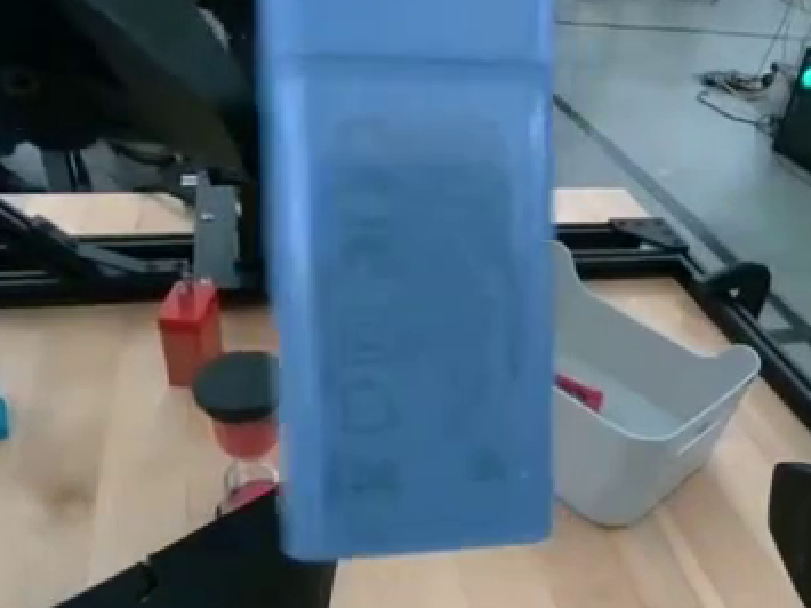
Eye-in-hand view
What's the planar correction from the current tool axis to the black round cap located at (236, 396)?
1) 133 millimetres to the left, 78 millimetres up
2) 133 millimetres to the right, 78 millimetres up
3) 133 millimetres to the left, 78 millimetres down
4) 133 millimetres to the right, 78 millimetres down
3
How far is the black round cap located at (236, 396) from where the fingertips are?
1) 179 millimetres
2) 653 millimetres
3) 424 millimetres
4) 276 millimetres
4
